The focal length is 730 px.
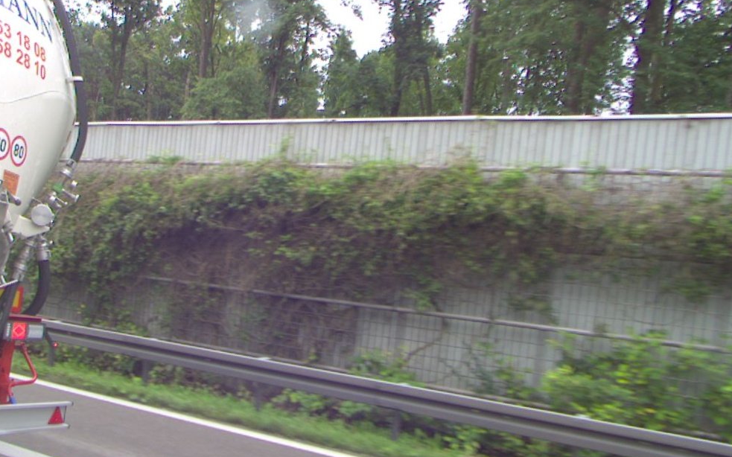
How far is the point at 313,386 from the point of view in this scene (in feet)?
29.9

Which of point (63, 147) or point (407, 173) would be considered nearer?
point (63, 147)

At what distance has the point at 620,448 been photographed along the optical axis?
7.82m

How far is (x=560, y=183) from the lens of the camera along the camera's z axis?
34.1 ft

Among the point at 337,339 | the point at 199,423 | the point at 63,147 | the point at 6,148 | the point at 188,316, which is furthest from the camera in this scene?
the point at 188,316

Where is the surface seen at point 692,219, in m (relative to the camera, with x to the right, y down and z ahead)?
(3.70, -0.07, 9.37)

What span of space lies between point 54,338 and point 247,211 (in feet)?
26.2

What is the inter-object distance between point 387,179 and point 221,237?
2.91 m

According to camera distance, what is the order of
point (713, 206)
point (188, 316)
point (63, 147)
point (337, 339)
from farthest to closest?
1. point (188, 316)
2. point (337, 339)
3. point (713, 206)
4. point (63, 147)

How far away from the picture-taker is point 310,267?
11.5 m

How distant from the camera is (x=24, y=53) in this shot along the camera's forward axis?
3688 millimetres

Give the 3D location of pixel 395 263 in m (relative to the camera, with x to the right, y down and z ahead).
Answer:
(0.40, 0.50, 10.92)

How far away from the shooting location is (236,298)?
12.2 meters

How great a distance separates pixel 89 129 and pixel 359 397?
220 inches

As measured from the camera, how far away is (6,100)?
144 inches

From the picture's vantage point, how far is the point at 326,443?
8.56 m

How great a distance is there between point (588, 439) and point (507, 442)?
218 centimetres

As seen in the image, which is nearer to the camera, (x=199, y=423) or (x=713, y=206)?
(x=199, y=423)

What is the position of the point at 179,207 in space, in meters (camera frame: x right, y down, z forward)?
(-3.13, -0.36, 12.06)

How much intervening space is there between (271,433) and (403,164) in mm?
4377

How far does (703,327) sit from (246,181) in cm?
649

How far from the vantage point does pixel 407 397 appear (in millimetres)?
8717

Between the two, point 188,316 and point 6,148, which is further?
point 188,316
